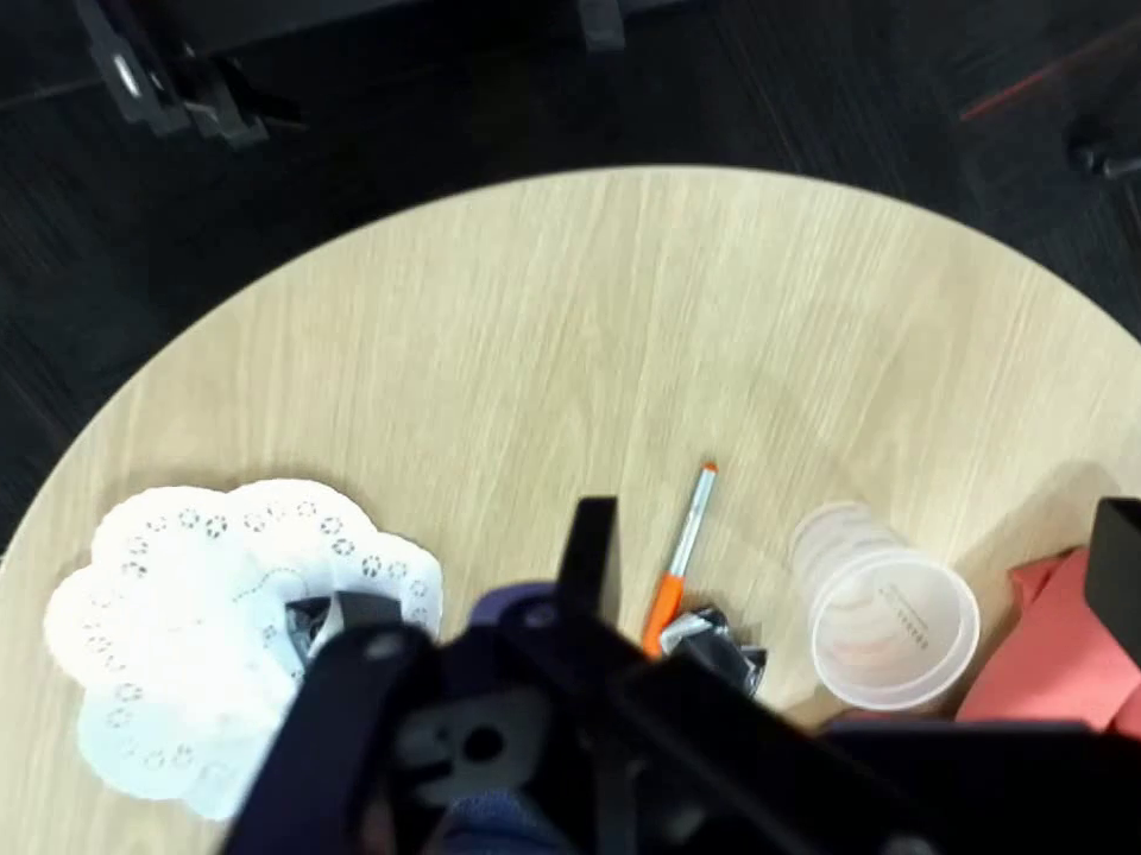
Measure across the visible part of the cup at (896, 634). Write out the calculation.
Physical size ≈ 11.5 cm
Edges: (791, 555), (956, 679)
Size in the image = √((956 − 791)² + (679 − 555)²) = 206 px
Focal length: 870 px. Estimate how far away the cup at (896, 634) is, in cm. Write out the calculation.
Depth = focal length × physical size / size in the image = 870 × 11.5 / 206 = 48.6 cm
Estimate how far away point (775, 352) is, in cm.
52.3
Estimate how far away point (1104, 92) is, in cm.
132.6
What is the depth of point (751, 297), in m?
0.509
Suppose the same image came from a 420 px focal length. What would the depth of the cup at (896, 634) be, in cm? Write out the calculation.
Depth = focal length × physical size / size in the image = 420 × 11.5 / 206 = 23.4 cm
